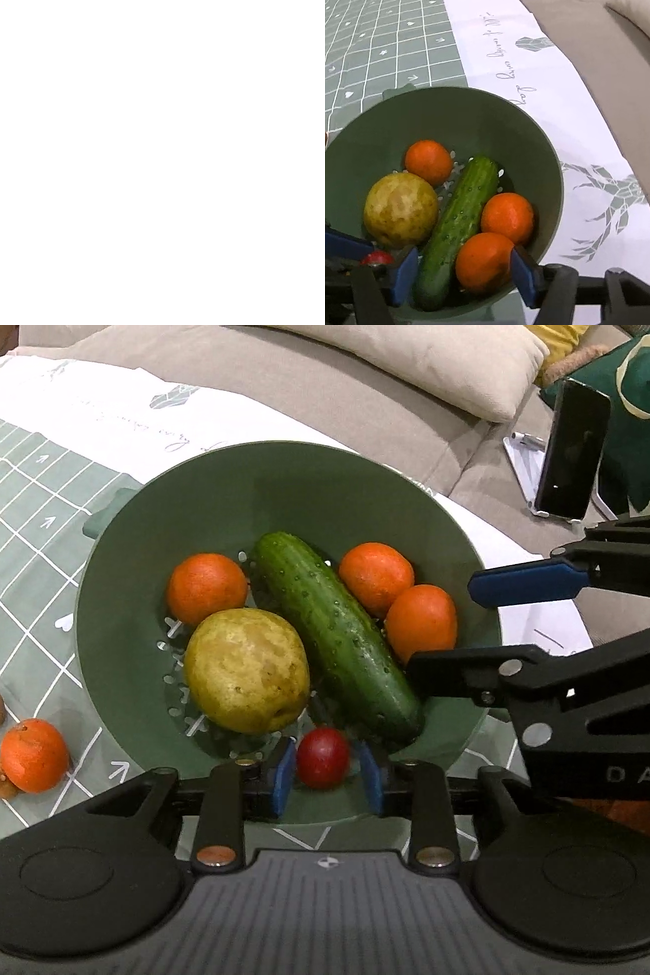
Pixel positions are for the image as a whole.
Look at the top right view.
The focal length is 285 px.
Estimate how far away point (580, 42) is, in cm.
39.6
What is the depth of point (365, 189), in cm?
26.7
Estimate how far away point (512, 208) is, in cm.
20.7
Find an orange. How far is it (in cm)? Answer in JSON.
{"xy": [484, 261], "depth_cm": 17.4}
